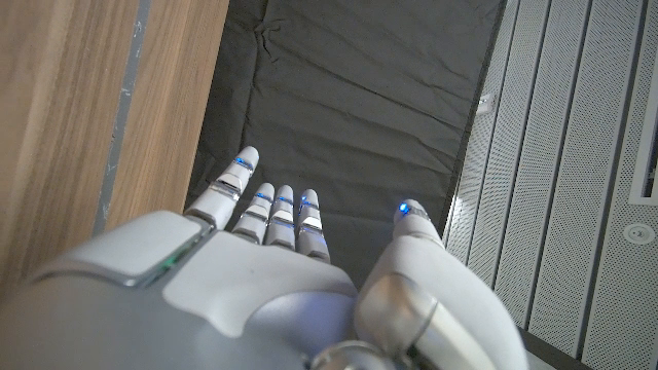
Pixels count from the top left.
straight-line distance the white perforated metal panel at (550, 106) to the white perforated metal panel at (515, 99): 21 centimeters
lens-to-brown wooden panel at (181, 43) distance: 32 centimeters
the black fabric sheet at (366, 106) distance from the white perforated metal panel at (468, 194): 128 centimeters
